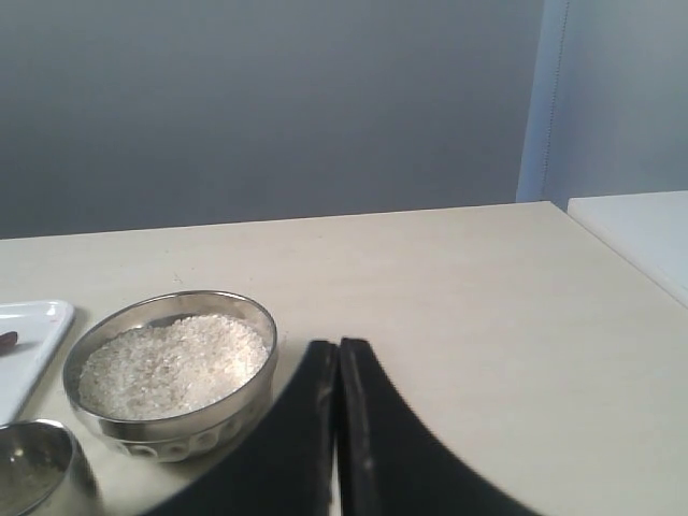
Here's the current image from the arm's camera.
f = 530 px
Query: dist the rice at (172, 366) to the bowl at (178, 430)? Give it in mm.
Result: 88 mm.
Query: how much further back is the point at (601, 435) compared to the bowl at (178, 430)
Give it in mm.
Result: 58 mm.
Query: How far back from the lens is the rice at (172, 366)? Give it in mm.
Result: 379 mm.
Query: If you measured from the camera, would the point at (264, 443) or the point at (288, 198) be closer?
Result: The point at (264, 443).
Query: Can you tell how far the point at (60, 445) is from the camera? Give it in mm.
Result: 279 mm.
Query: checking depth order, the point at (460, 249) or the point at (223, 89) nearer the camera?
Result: The point at (460, 249).
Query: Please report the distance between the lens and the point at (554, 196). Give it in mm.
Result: 1007 mm.
